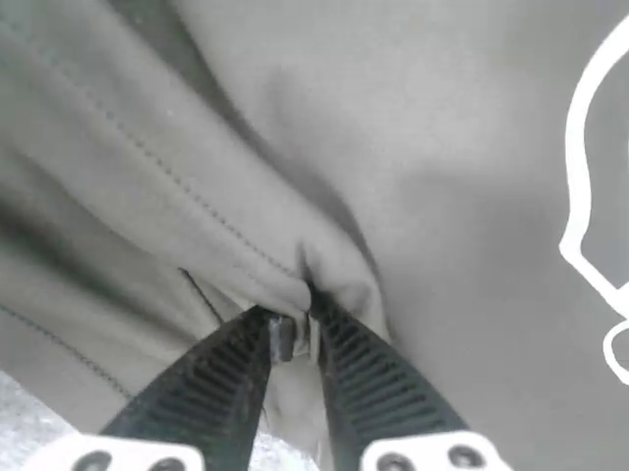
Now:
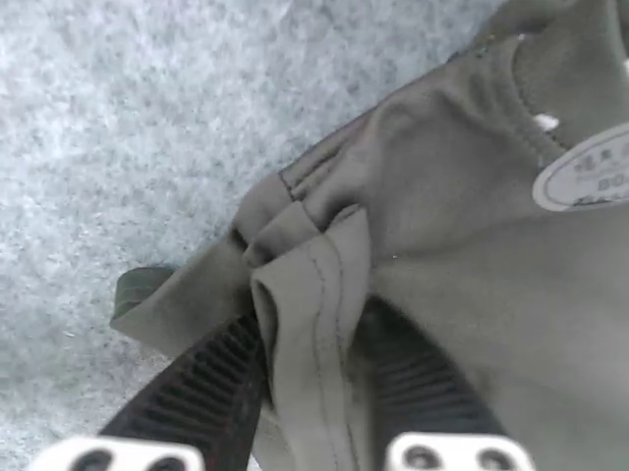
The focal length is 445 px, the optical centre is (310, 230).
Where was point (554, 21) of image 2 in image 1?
out of view
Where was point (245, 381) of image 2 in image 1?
on the gripper
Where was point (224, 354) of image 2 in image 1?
on the gripper
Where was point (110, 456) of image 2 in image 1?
on the gripper
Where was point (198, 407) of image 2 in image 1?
on the gripper
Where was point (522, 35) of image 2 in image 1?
out of view
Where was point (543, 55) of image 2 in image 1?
out of view
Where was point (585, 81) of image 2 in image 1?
out of view
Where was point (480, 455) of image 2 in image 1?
on the gripper
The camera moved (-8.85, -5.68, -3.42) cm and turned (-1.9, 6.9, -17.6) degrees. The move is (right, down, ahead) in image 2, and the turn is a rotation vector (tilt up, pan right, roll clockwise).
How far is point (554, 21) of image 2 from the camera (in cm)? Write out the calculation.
Match in image 1: out of view, so can't triangulate
Depth ≈ 11.0 cm
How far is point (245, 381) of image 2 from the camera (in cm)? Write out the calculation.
Match in image 1: it moves with the camera, so can't triangulate
Depth ≈ 9.8 cm
